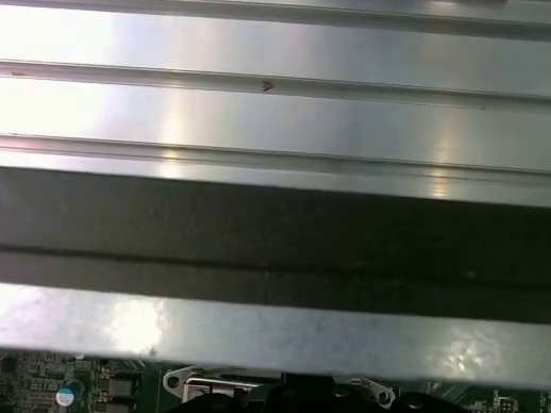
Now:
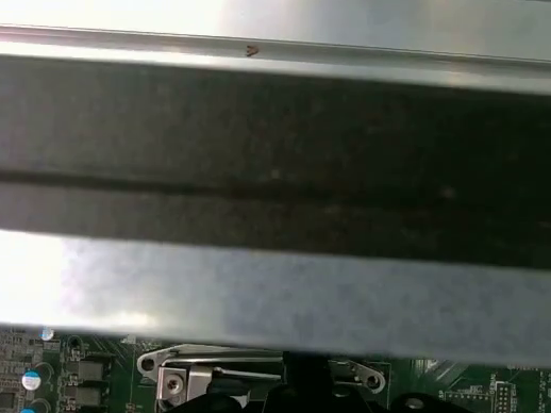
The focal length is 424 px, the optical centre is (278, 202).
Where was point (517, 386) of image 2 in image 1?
[519, 402]
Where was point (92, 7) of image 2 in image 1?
[119, 47]
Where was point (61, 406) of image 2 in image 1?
out of view
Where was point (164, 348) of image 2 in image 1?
[188, 366]
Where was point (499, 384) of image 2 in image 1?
[502, 400]
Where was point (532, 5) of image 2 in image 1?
[526, 45]
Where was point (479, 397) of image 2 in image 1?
[483, 412]
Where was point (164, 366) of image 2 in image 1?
[188, 383]
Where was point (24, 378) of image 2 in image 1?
[58, 394]
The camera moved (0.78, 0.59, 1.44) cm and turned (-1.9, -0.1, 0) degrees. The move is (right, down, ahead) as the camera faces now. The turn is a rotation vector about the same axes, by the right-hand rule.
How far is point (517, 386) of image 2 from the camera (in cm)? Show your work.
Match in image 1: (519, 402)
Lens distortion: small
Corrected for the turn = (519, 402) rotated by (1.9, 0.1, 0) degrees = (516, 385)
Shift in x = 516 - 517 = -1 px, too small to triangulate
Depth ≈ 17.4 cm
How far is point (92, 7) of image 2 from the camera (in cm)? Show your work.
Match in image 1: (119, 47)
Lens distortion: small
Corrected for the turn = (119, 47) rotated by (1.9, 0.1, 0) degrees = (118, 31)
Shift in x = 118 - 92 = 26 px
Pixels from centre = 118 - 278 = -160 px
Depth = (focal length × move right - pixels from centre × move ahead) / shift = (424 × 0.78 - (-160) × 1.44) / 26 = (330.72 - (-230.4)) / 26 = 561.12 / 26 = 21.6 cm
